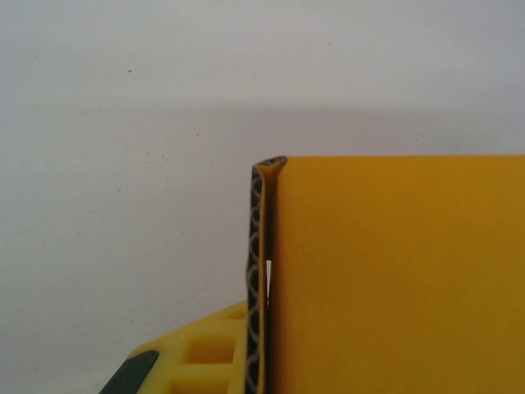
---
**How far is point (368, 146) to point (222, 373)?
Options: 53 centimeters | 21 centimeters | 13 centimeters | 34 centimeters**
21 centimeters

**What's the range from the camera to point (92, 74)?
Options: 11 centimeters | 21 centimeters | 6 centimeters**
21 centimeters

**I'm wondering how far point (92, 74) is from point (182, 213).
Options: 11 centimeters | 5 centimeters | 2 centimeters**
11 centimeters

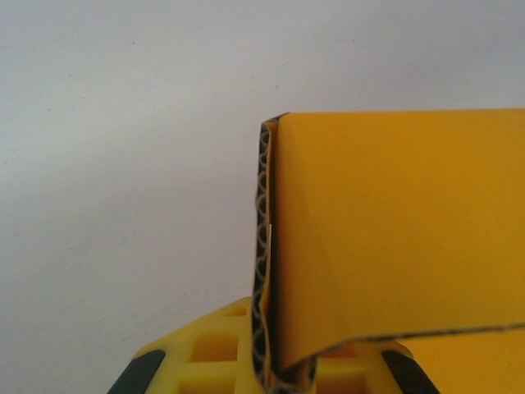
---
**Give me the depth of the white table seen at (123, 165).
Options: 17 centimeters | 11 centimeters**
17 centimeters

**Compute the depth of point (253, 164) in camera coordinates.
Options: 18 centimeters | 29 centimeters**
18 centimeters

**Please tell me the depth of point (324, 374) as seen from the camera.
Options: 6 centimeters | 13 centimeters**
6 centimeters

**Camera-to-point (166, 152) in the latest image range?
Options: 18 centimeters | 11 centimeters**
18 centimeters

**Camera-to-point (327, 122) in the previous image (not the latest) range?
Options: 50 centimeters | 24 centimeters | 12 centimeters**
24 centimeters

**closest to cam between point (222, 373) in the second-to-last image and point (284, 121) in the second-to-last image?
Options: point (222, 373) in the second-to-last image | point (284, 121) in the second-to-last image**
point (222, 373) in the second-to-last image

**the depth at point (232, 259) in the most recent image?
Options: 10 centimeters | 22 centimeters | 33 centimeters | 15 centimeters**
15 centimeters

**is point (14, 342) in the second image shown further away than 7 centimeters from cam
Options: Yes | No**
Yes

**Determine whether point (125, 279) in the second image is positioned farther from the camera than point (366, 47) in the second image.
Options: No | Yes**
No

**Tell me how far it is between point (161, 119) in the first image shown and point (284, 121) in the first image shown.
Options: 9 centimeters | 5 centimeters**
9 centimeters

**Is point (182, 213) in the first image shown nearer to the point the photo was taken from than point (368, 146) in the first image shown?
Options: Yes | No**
Yes

